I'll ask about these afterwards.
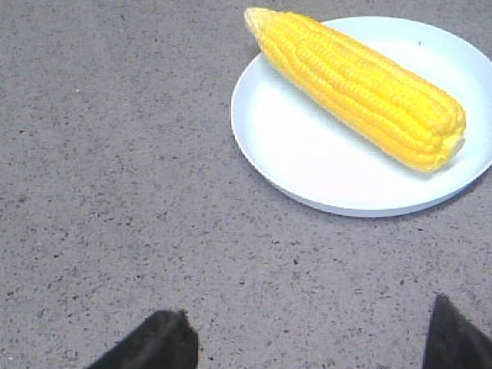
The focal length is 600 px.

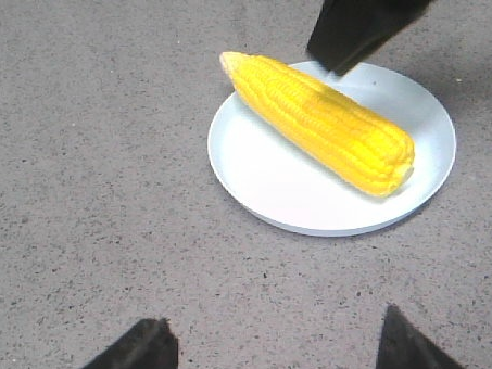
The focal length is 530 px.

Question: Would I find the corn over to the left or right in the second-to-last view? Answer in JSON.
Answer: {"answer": "right"}

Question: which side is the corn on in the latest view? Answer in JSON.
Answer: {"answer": "right"}

